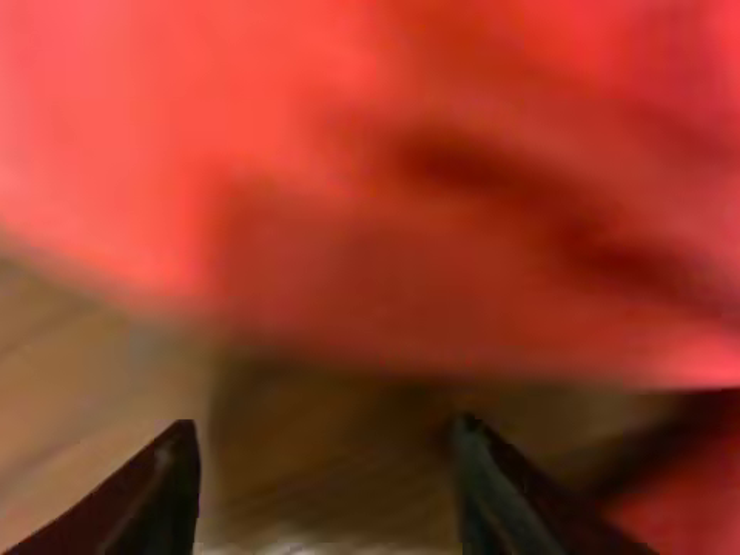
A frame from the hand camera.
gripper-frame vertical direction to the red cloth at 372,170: Up.
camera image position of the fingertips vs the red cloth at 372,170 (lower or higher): Lower.
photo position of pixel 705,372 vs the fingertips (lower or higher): Higher.
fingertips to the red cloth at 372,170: 58 mm.
